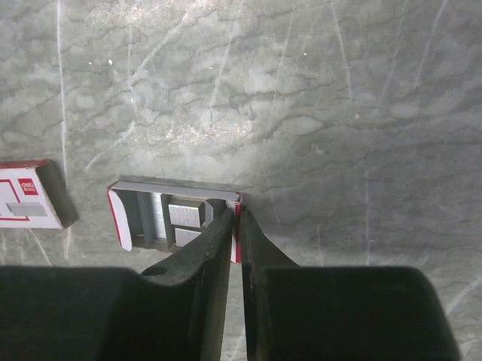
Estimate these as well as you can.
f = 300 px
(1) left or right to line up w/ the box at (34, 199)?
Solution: Left
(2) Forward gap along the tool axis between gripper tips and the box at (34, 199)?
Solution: Approx. 13 mm
